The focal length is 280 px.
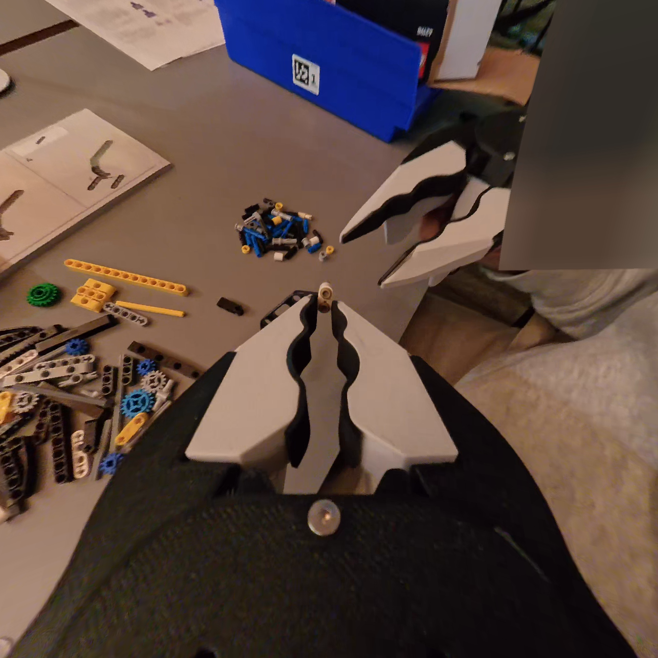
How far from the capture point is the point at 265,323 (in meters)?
0.245

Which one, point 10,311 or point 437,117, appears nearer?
point 10,311

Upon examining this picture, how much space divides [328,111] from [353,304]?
0.293m

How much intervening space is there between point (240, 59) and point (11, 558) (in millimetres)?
562

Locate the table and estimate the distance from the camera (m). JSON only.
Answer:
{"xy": [199, 135], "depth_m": 0.327}

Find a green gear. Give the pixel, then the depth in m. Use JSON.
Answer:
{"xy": [43, 294], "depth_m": 0.225}

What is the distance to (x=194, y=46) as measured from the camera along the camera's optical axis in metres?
0.392

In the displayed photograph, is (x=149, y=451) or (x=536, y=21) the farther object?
(x=536, y=21)

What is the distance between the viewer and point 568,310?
277mm

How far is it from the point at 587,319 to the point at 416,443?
31.7 centimetres

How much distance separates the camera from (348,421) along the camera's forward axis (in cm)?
7.6

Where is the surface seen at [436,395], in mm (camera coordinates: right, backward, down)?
(31, -80, 19)

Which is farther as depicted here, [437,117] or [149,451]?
[437,117]

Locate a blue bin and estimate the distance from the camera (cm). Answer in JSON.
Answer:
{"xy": [320, 67], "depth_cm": 33.4}

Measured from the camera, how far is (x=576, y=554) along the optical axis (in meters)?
0.134

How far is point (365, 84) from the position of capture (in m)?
0.320

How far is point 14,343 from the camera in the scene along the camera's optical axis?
209 mm

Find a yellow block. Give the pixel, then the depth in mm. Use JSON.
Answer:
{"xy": [93, 294], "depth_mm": 234}

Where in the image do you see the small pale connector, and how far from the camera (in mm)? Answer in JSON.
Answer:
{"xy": [325, 292], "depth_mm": 144}

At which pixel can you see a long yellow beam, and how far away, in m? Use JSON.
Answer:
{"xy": [125, 277], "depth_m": 0.242}

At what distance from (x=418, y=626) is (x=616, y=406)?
21.1 cm

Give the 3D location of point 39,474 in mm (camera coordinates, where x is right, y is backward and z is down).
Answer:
(-195, -186, 98)

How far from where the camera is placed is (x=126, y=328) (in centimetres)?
23.1
